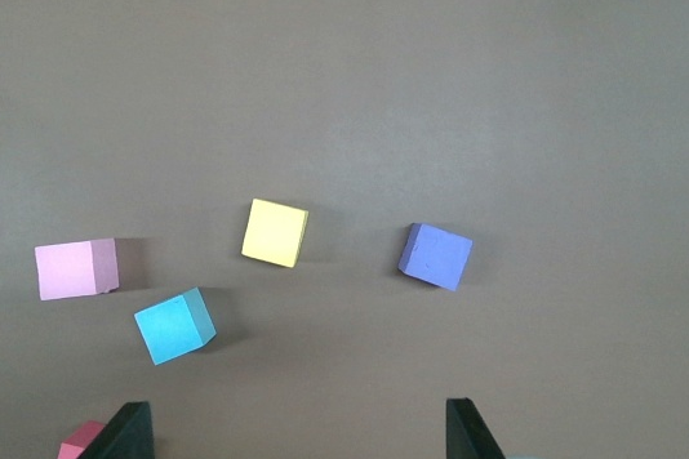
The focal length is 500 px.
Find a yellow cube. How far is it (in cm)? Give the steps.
Position in the image: (274, 234)
Edge pixels: (267, 260), (281, 205)
Apparent span = √((281 − 267)² + (260 − 205)²) = 57 px
True span ≈ 6.1 cm
Depth = focal length × true span / apparent span = 500 × 6.1 / 57 = 53.5 cm
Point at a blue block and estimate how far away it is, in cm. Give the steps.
Position in the image: (177, 325)
Edge pixels: (145, 339), (208, 313)
Apparent span = √((208 − 145)² + (339 − 313)²) = 68 px
True span ≈ 7.3 cm
Depth = focal length × true span / apparent span = 500 × 7.3 / 68 = 53.7 cm
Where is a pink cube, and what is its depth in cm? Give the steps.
Position in the image: (74, 270)
Edge pixels: (74, 242), (80, 296)
Apparent span = √((80 − 74)² + (296 − 242)²) = 54 px
True span ≈ 5.8 cm
Depth = focal length × true span / apparent span = 500 × 5.8 / 54 = 53.7 cm
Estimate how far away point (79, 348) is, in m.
0.601
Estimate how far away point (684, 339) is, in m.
0.599
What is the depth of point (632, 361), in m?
0.600
